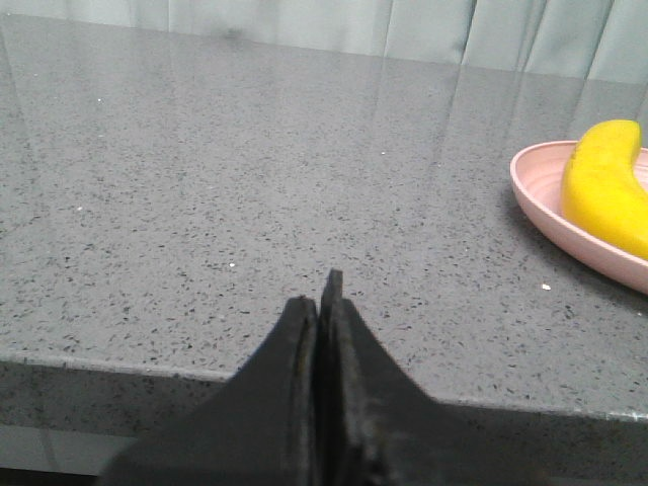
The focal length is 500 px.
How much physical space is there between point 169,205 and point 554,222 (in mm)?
214

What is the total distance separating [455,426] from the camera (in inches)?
2.66

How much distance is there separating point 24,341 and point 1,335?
1.0 cm

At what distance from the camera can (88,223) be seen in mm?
266

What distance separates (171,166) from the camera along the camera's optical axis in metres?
0.338

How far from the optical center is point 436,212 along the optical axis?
0.317 meters

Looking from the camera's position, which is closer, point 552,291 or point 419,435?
point 419,435

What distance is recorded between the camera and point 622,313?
24.0 cm

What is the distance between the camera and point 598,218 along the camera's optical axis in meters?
0.258

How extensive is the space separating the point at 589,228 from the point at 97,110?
1.236 ft

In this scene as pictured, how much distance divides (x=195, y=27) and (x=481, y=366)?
2.241 ft

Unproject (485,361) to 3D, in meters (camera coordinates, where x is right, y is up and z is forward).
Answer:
(0.065, -0.058, 0.203)

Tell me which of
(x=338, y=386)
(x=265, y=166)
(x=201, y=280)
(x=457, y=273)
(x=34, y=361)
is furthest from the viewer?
(x=265, y=166)

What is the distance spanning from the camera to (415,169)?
375 millimetres

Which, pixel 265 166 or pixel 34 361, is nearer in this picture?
pixel 34 361

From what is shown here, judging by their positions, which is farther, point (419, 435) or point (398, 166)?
point (398, 166)

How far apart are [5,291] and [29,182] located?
108mm

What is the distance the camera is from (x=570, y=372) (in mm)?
203

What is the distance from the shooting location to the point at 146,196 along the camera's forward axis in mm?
298

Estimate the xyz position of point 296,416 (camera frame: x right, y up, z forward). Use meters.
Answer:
(-0.004, -0.030, 0.075)

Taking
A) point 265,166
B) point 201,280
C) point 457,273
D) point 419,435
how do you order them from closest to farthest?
point 419,435 → point 201,280 → point 457,273 → point 265,166

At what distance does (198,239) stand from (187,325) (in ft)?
0.220

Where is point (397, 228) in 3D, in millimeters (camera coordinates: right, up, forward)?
(43, -5, 294)
